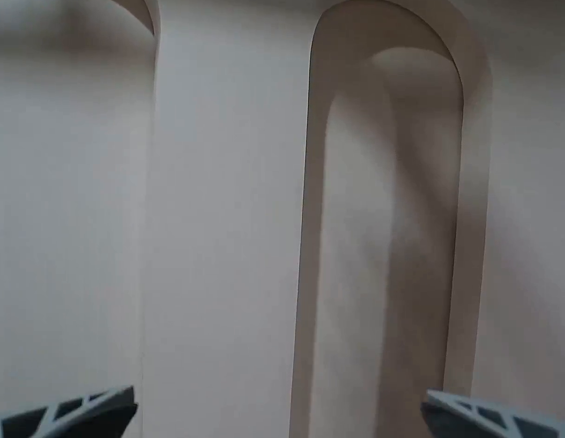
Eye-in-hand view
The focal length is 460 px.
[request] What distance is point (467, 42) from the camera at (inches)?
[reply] ~72.4 in.
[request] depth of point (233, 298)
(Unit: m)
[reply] ~1.459 m.
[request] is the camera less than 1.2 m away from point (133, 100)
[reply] No.
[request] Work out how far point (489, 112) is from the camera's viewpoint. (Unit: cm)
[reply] ~180.7 cm.
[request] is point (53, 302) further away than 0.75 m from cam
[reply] Yes.
